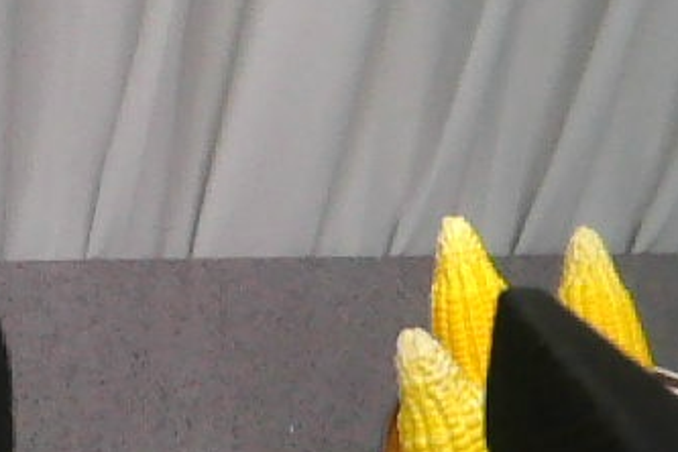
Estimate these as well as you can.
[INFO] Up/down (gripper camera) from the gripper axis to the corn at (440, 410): Down.
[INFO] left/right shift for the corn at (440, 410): Right: 7.3 centimetres.
